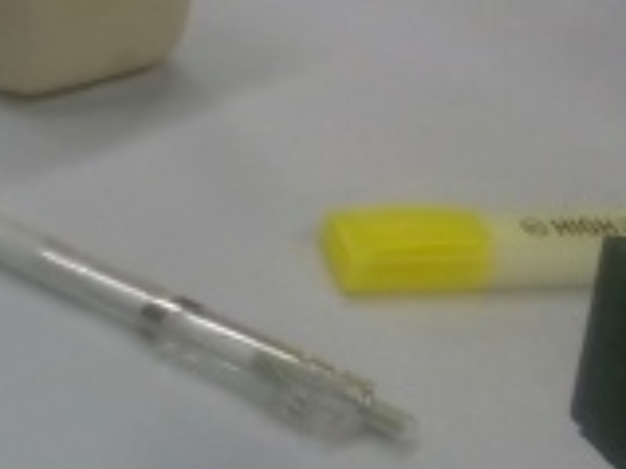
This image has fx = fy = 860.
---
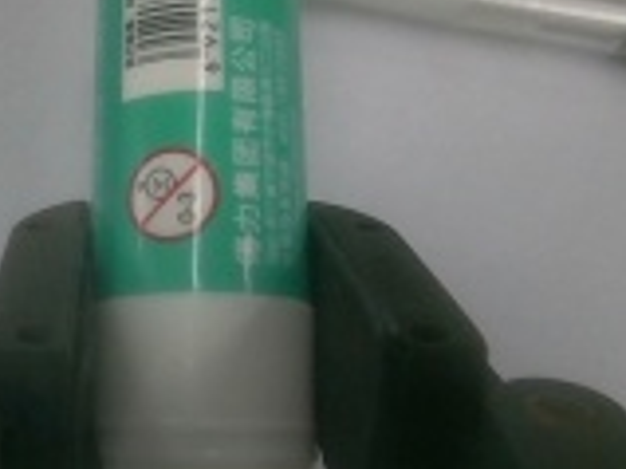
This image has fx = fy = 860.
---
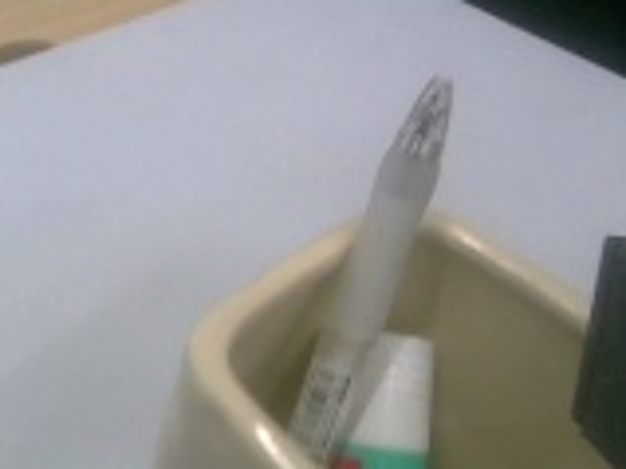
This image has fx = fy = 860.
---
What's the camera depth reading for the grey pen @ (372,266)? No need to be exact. 0.18 meters
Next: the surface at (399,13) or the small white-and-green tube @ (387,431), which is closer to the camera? The small white-and-green tube @ (387,431)
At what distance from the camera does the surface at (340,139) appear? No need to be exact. 0.41 meters
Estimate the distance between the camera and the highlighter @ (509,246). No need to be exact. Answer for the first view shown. 0.25 meters
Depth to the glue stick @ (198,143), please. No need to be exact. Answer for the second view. 0.08 meters
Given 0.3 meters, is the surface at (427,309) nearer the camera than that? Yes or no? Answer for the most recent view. Yes
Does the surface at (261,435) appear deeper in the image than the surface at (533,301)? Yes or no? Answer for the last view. No
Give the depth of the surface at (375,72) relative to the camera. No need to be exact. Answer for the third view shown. 0.47 meters
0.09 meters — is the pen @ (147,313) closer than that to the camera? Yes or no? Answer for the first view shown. No
